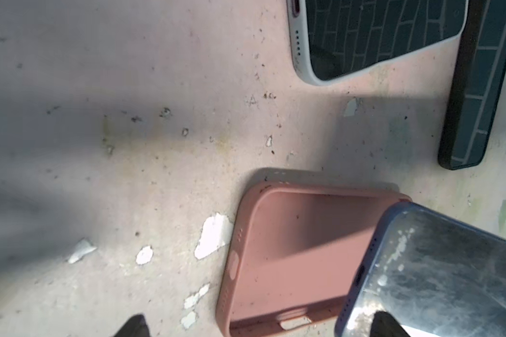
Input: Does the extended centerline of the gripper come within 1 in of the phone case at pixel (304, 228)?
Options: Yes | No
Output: No
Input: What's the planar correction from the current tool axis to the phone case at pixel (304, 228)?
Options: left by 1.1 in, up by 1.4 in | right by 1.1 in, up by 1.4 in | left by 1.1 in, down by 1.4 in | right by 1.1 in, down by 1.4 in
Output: right by 1.1 in, down by 1.4 in
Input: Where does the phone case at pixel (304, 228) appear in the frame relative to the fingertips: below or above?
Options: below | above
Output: above
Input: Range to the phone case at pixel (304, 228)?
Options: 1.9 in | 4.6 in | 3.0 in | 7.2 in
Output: 7.2 in
